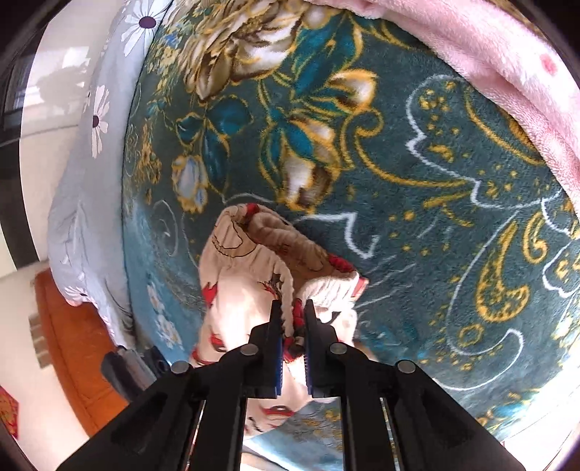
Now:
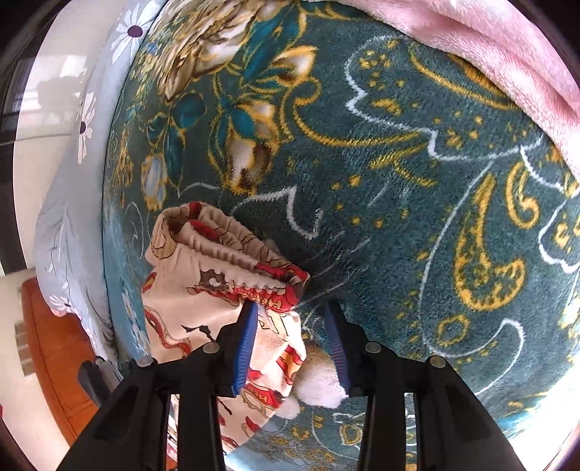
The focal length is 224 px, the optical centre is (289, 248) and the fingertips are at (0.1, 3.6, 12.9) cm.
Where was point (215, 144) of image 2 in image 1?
[268, 158]
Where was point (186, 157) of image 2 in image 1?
[231, 165]
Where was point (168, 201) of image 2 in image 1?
[210, 206]
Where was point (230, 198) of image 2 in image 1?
[286, 214]
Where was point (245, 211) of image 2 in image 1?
[303, 228]
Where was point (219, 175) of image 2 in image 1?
[274, 189]
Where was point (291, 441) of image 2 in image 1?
[323, 422]
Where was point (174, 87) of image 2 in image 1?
[208, 88]
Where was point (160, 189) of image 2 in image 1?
[199, 192]
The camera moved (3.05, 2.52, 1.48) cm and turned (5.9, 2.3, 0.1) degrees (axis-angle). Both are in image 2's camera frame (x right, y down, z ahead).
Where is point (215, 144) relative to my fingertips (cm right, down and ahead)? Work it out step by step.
In image 1: (268, 158)
Lens distortion: too large to triangulate
Estimated depth ≈ 13.9 cm
Right of the camera ≈ -5.2 cm
Down from the camera ≈ -7.3 cm
From the fingertips = (right, down, depth) - fingertips = (-5.2, -7.3, 13.9) - (0.1, 3.6, 12.9) = (-5.3, -10.9, 1.0) cm
If I closed now, would that point be between the fingertips? no
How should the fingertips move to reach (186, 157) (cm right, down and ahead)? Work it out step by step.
In image 1: (231, 165)
Lens distortion: too large to triangulate
Estimated depth ≈ 15.9 cm
Right of the camera ≈ -8.5 cm
Down from the camera ≈ -7.5 cm
From the fingertips = (right, down, depth) - fingertips = (-8.5, -7.5, 15.9) - (0.1, 3.6, 12.9) = (-8.6, -11.1, 3.0) cm
If I closed now, would that point be between the fingertips? no
